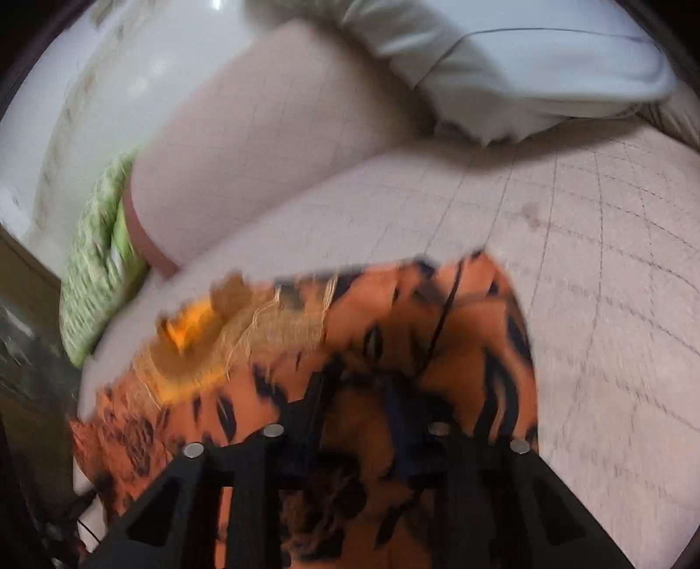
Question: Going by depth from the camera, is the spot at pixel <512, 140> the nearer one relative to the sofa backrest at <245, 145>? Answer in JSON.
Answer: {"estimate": true}

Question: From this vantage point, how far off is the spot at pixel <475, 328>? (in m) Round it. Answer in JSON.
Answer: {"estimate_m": 0.10}

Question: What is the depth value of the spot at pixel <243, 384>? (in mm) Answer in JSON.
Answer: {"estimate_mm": 138}

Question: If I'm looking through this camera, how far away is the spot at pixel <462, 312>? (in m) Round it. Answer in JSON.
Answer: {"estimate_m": 0.10}

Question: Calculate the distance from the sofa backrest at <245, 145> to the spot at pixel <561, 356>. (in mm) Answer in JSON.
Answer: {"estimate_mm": 333}

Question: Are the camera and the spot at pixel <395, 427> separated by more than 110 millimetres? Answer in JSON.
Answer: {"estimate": false}

